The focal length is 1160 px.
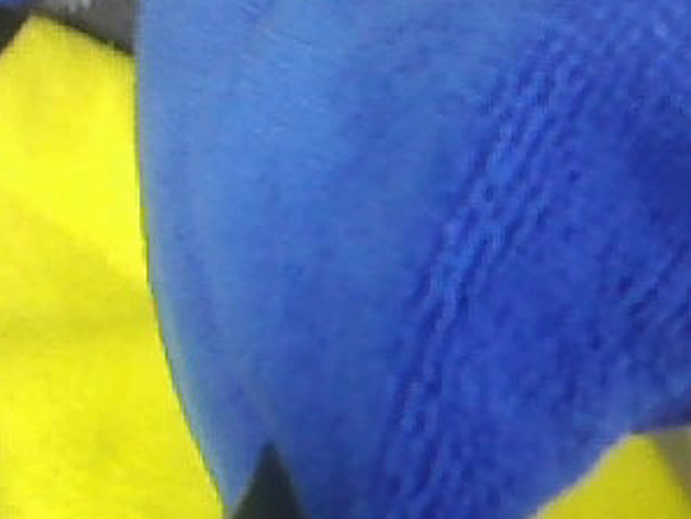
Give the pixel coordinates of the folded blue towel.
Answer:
(582, 101)

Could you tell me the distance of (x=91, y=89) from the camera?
27.2 cm

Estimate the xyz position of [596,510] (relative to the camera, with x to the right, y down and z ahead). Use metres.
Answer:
(0.064, 0.064, 0.299)

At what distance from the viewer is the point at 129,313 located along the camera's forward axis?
0.269 metres

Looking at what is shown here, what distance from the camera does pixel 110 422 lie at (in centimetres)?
25.7

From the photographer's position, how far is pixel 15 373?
250 mm

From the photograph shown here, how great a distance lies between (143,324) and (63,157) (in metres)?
0.043

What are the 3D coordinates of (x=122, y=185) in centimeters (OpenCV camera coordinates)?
(-5.3, -1.8, 27.4)

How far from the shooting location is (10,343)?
25.1 cm

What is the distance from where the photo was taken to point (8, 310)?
253 millimetres

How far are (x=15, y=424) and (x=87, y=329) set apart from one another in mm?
27

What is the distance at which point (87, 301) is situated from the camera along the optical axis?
10.40 inches

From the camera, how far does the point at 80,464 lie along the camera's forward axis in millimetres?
251
